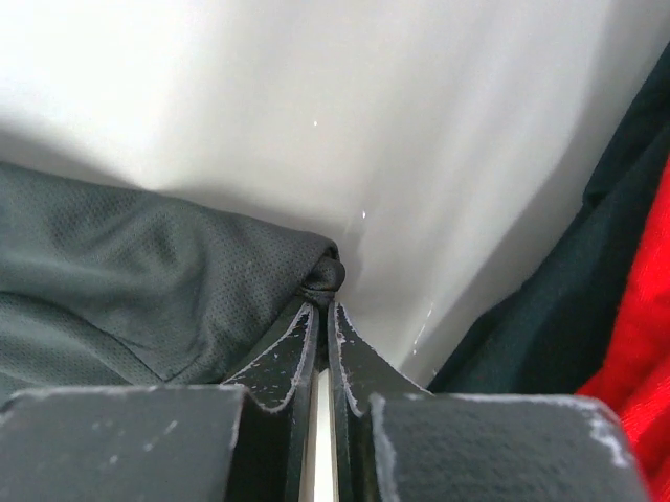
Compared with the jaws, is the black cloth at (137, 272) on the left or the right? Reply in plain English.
Easy: left.
